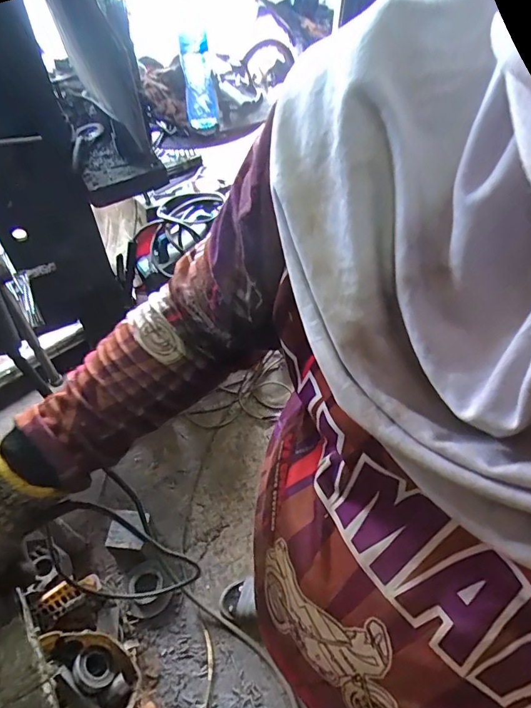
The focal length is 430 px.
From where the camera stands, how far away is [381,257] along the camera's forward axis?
0.644 feet

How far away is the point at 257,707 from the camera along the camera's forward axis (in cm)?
102.2

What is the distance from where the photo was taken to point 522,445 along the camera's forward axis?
0.151m

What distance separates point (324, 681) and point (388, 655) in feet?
0.189

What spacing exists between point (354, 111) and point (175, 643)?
1.260m

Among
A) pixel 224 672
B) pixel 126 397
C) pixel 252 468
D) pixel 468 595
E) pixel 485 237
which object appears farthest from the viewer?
pixel 252 468

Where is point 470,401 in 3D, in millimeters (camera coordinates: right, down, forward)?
(77, 18, 163)

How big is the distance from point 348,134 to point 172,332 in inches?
8.64

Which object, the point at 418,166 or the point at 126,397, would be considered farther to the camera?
the point at 126,397

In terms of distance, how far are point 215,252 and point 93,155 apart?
0.967 meters

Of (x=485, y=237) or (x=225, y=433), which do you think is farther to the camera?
(x=225, y=433)

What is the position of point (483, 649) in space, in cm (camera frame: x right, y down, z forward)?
(11.4, 15.5, 22.7)

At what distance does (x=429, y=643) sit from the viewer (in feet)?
0.791

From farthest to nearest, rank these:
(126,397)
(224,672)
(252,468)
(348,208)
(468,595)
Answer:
(252,468)
(224,672)
(126,397)
(468,595)
(348,208)

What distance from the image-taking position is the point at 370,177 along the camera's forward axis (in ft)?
0.631

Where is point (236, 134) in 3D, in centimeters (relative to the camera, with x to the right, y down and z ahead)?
(-7.6, -58.2, 114.7)

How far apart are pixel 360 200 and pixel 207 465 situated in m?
1.289

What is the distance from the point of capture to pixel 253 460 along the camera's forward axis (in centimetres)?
140.6

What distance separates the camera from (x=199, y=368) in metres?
0.382

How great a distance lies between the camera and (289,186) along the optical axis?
0.216m

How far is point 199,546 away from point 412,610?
1.115 metres

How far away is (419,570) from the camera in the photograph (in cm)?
24.5

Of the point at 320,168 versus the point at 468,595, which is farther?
the point at 468,595
